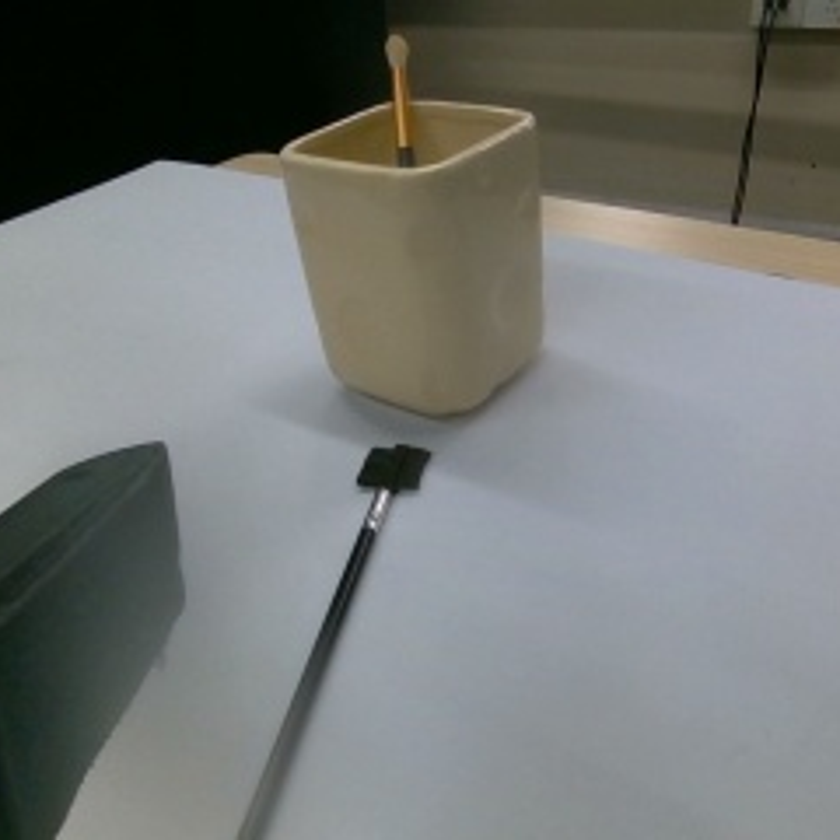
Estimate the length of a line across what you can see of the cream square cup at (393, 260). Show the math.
Real size ≈ 9.8 cm
Opposite edges: (303, 267), (540, 251)
Size in pixels = sqrt((540 - 303)^2 + (267 - 251)^2) = 238 px
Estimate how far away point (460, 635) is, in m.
0.237
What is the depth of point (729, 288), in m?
0.398
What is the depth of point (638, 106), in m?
1.476
